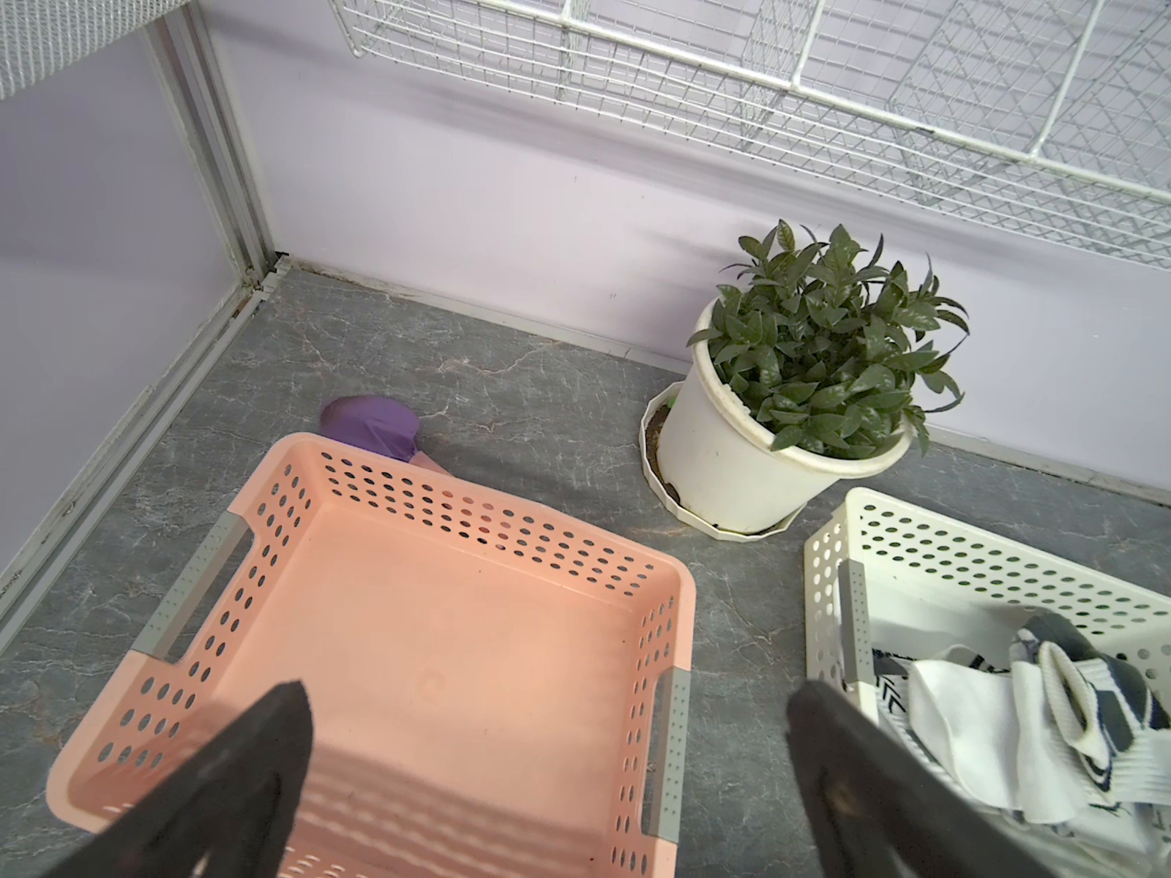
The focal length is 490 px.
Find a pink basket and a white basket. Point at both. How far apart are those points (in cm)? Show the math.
Pink basket: pixel (481, 632), depth ≈ 36.7 cm
White basket: pixel (954, 583), depth ≈ 43.6 cm
Offset across the image ≈ 41.1 cm
Depth offset = 43.6 - 36.7 = 6.9 cm
Total distance = √(offset across the image² + depth offset²) = √(41.1² + 6.9²) = 41.7 cm
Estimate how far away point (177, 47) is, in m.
0.402
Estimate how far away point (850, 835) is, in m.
0.079
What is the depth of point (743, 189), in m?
0.437
